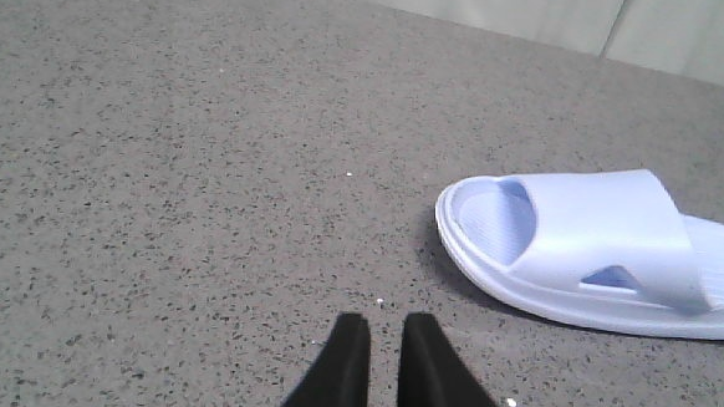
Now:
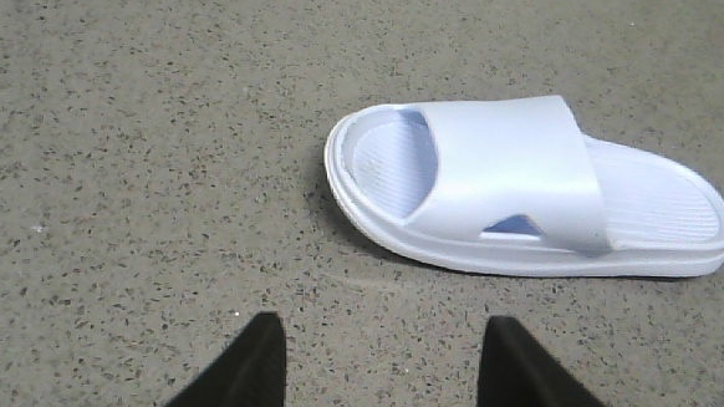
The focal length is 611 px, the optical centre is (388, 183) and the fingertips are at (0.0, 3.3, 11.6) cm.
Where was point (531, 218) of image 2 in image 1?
[627, 269]
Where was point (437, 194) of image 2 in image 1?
[537, 244]
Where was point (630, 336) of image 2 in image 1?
out of view
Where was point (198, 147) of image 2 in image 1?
[327, 208]
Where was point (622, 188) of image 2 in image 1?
[716, 260]
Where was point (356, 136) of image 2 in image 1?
[461, 199]
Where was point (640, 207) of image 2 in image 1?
out of view
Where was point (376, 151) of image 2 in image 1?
[478, 213]
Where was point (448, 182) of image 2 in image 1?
[547, 234]
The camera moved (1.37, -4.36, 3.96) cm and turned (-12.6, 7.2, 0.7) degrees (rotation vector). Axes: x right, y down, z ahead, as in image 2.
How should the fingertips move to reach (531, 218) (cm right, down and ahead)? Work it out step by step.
Match in image 1: (627, 269)
Lens distortion: small
Without the rotation = (627, 269) rotated by (12.6, -7.2, -0.7) degrees = (541, 131)
Parallax in y = 131 - 218 = -87 px
Pixels from centre = 131 - 183 = -52 px
Depth = (focal length * move down - pixels from centre * move ahead) / parallax = (611 * (-4.36) - (-52) * 3.96) / (-87) = (-2663.96 - (-205.92)) / (-87) = -2458.04 / (-87) = 28.3 cm
Right of the camera = (x - centre x) * depth / focal length = (531 - 388) * 28.3 / 611 = 6.6 cm
Down from the camera = (y - centre y) * depth / focal length = (218 - 183) * 28.3 / 611 = 1.6 cm
Offset = (right, down, depth) - fingertips = (6.6, 1.6, 28.3) - (0.0, 3.3, 11.6) = (6.6, -1.7, 16.7) cm
If I closed now, would that point be between the fingertips? no
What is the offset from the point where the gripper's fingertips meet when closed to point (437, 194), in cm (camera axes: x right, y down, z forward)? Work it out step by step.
Match in image 1: (537, 244)
Lens distortion: small
Without the rotation = (537, 244) rotated by (12.6, -7.2, -0.7) degrees = (458, 108)
Parallax in y = 108 - 194 = -86 px
Pixels from centre = 108 - 183 = -75 px
Depth = (focal length * move down - pixels from centre * move ahead) / parallax = (611 * (-4.36) - (-75) * 3.96) / (-86) = (-2663.96 - (-297)) / (-86) = -2366.96 / (-86) = 27.5 cm
Right of the camera = (x - centre x) * depth / focal length = (437 - 388) * 27.5 / 611 = 2.2 cm
Down from the camera = (y - centre y) * depth / focal length = (194 - 183) * 27.5 / 611 = 0.5 cm
Offset = (right, down, depth) - fingertips = (2.2, 0.5, 27.5) - (0.0, 3.3, 11.6) = (2.2, -2.8, 15.9) cm
If I closed now, would that point be between the fingertips? no
